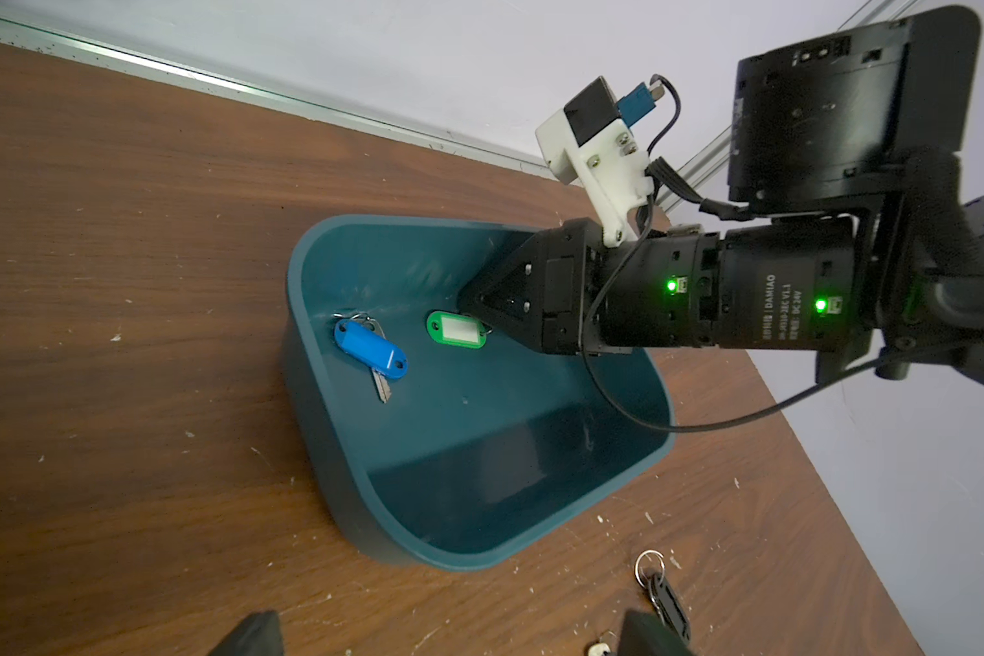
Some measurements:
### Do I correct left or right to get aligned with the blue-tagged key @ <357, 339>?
left

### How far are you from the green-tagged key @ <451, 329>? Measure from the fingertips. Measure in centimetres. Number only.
22.5

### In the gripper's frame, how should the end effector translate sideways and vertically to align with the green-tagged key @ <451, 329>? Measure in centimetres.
right: 0.7, down: 2.6

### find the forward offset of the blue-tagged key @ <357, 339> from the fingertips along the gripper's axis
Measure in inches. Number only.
7.0

